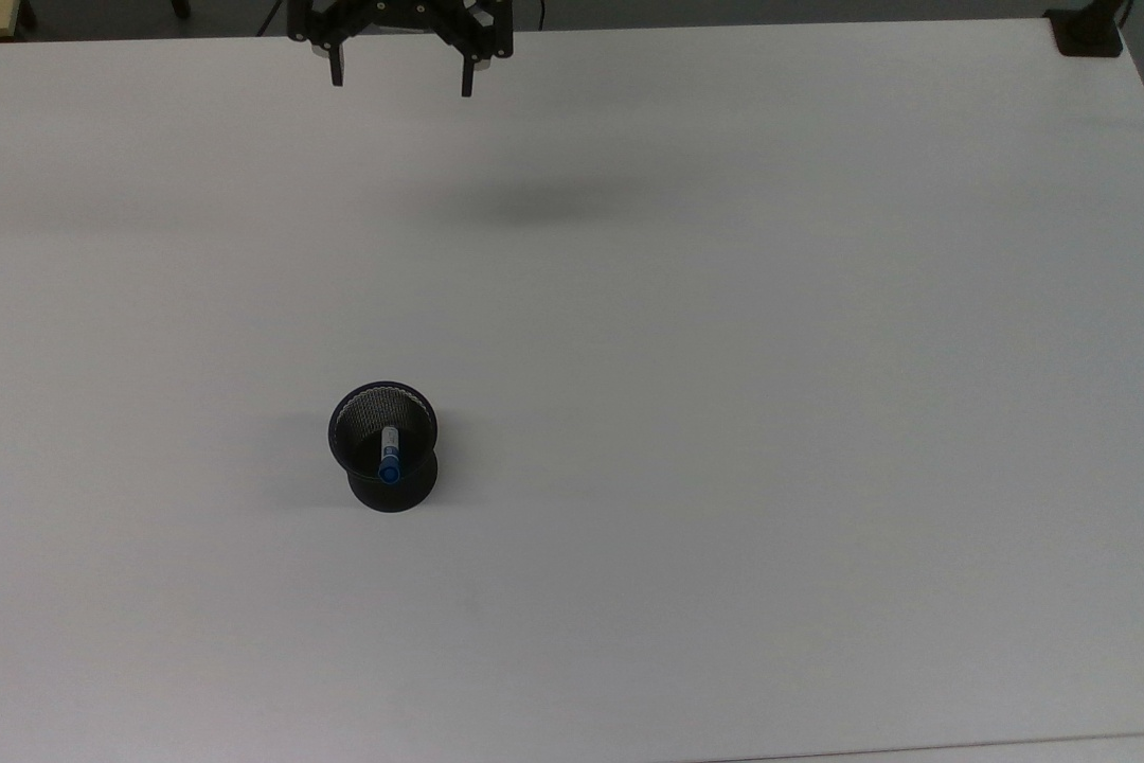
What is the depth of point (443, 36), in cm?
63.0
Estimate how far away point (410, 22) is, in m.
0.627
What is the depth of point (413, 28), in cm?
63.1
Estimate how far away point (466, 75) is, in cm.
67.1
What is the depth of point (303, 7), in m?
0.615
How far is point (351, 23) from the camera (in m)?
0.621
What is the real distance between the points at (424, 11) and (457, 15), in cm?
3.7
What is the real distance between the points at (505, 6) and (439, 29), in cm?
4.7
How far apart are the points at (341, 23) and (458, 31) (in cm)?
7.7
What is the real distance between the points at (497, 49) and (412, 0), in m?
0.069
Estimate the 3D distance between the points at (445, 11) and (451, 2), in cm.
0.9
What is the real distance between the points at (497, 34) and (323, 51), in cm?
12.4
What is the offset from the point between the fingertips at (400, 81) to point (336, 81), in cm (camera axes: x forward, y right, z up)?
-1.4, -4.5, -0.4
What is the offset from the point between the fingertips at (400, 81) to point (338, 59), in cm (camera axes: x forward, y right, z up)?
-2.9, -4.0, 0.6
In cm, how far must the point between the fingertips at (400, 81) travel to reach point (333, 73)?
5.0
